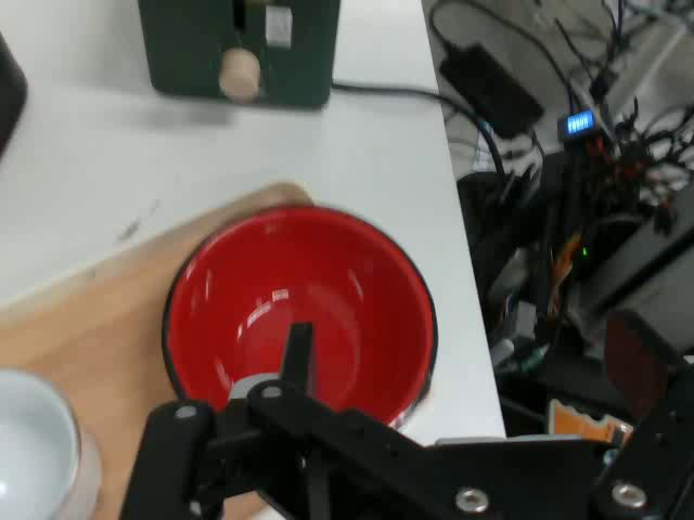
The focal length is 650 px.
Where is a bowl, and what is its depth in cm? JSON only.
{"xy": [316, 304], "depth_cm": 43.4}
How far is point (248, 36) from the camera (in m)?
0.428
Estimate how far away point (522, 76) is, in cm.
121.0
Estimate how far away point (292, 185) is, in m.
0.467
